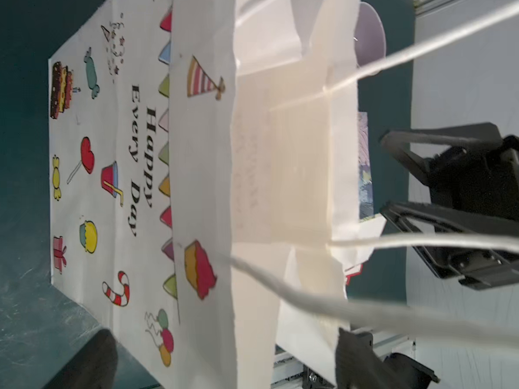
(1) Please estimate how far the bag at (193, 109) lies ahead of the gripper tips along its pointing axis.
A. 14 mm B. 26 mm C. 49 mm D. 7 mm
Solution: C. 49 mm
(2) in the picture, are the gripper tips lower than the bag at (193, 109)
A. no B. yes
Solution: B. yes
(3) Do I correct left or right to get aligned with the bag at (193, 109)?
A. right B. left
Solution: B. left
